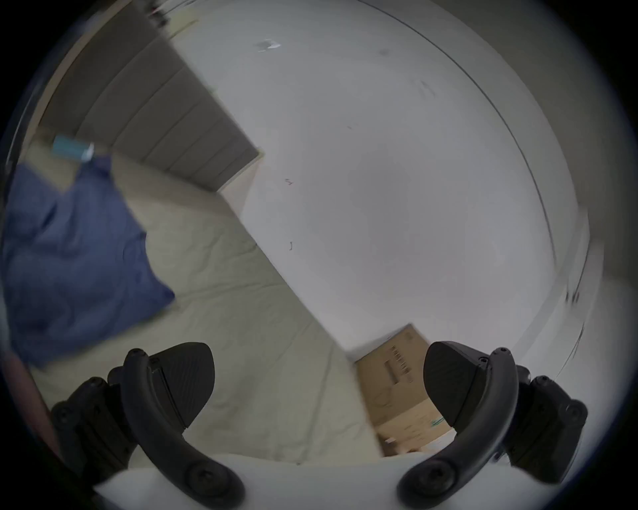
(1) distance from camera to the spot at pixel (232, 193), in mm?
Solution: 1088 mm
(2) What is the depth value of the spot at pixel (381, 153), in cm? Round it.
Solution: 105 cm
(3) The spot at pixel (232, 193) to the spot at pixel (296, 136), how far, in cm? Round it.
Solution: 55 cm
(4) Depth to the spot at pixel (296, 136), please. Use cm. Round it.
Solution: 105 cm
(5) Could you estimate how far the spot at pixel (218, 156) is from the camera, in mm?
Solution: 751 mm
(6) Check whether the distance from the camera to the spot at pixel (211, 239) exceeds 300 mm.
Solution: yes
